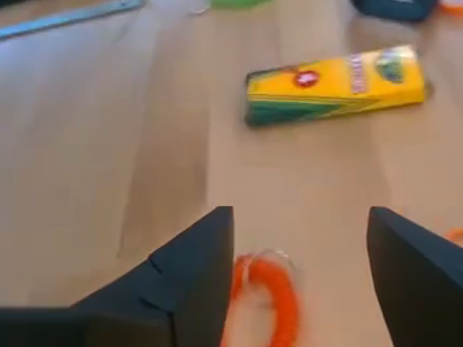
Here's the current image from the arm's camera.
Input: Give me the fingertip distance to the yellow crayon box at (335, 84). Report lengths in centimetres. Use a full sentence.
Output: The gap from the gripper tips to the yellow crayon box at (335, 84) is around 14 centimeters.
